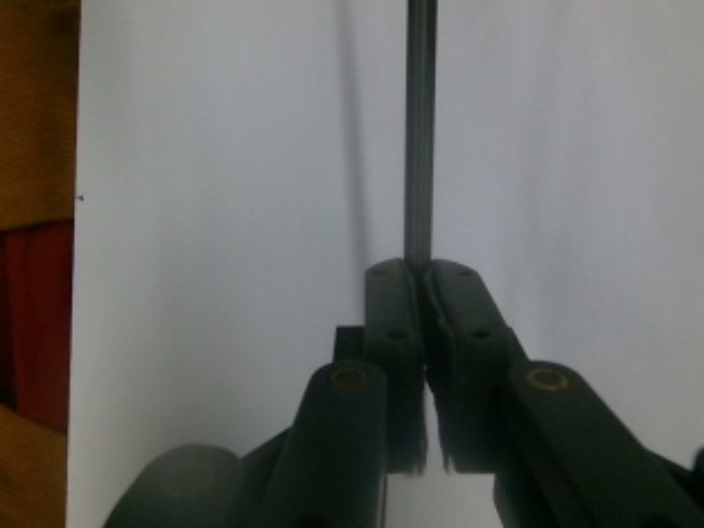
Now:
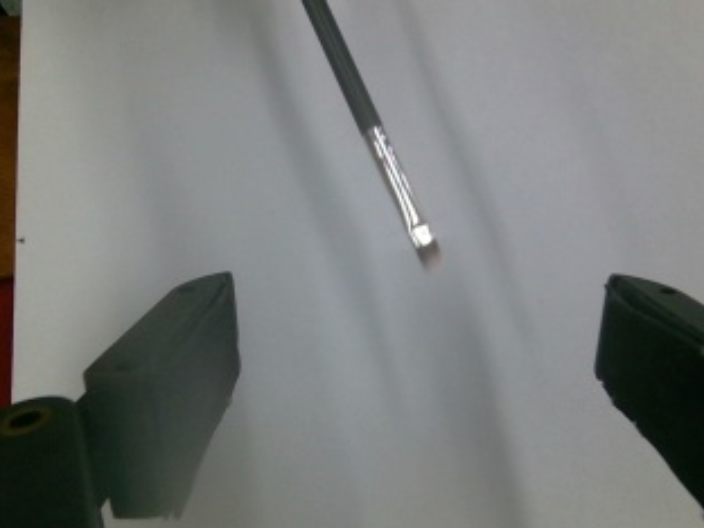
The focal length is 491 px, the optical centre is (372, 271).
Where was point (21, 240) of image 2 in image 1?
[80, 197]
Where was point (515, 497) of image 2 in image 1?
hidden
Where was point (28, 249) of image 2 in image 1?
[86, 207]
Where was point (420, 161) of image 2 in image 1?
[485, 152]
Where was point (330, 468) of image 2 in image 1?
hidden
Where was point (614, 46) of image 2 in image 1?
out of view
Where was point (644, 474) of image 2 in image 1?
hidden
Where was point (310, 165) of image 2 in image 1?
[370, 146]
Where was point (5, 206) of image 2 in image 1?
[60, 147]
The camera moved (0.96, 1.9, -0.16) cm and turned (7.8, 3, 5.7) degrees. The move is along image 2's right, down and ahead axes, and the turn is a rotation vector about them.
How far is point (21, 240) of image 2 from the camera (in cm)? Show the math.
In image 1: (80, 197)
Lens distortion: small
Corrected for the turn = (80, 197) rotated by (-7.8, -3, -5.7) degrees = (44, 294)
Parallax in y = 294 - 240 = 54 px
Pixels from centre = 294 - 271 = 23 px
Depth = (focal length * move down - pixels from centre * move ahead) / parallax = (491 * 1.9 - 23 * (-0.16)) / 54 = (932.9 - (-3.68)) / 54 = 936.58 / 54 = 17.3 cm
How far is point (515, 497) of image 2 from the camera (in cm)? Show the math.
In image 1: hidden, so can't triangulate
Depth ~ 15.4 cm
